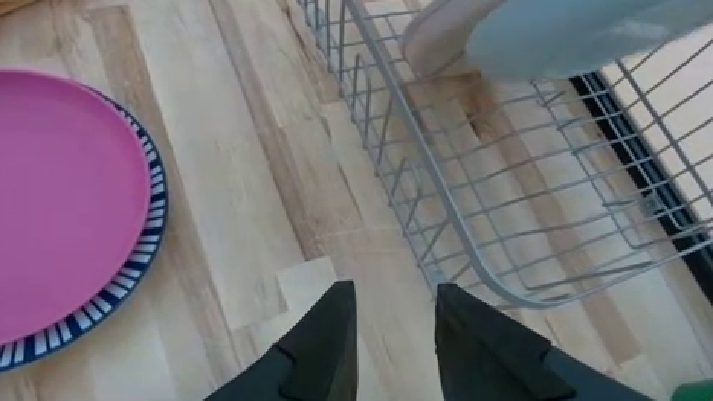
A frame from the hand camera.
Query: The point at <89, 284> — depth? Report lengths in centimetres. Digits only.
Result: 30.9
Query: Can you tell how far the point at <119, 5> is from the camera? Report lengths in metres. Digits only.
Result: 0.450
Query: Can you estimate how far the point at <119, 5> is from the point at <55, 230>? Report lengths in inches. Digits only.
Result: 9.0
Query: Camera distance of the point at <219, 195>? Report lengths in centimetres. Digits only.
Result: 38.9
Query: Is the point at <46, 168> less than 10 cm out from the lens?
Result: No.
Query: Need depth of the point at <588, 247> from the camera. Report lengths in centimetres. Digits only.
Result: 44.3
